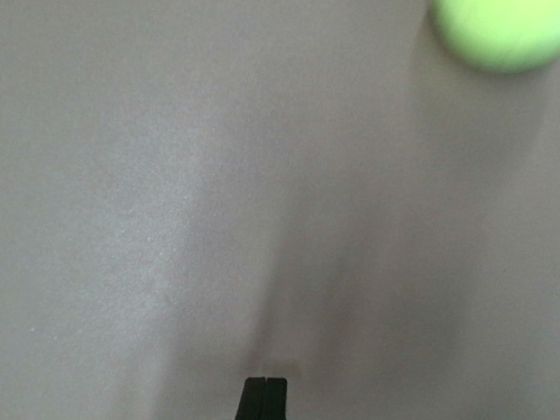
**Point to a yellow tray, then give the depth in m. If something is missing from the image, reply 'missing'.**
missing

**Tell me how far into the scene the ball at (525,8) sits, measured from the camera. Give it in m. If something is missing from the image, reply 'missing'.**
Somewhere near 0.158 m.

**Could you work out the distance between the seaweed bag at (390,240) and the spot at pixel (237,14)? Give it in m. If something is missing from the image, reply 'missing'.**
missing

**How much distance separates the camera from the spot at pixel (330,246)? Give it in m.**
Its depth is about 0.183 m.

